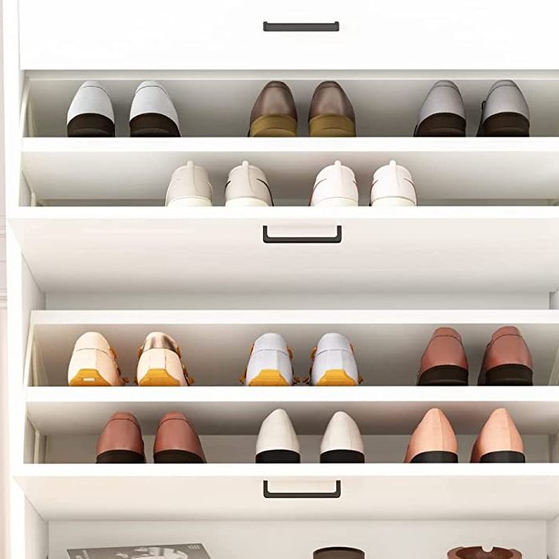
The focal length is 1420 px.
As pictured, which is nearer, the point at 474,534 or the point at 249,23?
the point at 249,23

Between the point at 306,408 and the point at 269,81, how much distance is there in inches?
22.2

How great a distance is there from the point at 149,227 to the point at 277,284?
0.30 metres

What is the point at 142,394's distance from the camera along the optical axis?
7.76ft

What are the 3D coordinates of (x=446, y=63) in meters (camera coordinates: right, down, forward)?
(0.27, -0.35, 2.28)

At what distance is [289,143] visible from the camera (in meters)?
2.27

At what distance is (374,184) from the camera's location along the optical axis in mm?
2289

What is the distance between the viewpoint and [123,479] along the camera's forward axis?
2.39 meters

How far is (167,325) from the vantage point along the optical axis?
7.93ft

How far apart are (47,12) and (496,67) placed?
0.73m

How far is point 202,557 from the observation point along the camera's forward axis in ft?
8.61

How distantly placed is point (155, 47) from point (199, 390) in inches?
22.8

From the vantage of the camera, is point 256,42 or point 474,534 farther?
point 474,534

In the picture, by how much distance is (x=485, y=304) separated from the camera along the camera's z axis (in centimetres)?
259

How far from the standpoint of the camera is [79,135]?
89.6 inches

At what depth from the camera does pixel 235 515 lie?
2.59 meters

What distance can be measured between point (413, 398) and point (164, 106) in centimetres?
64

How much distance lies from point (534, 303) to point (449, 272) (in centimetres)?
22

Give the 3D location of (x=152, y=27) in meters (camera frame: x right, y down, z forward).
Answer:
(-0.20, -0.41, 2.27)

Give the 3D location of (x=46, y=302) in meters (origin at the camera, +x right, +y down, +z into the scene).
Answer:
(-0.42, 0.04, 2.58)
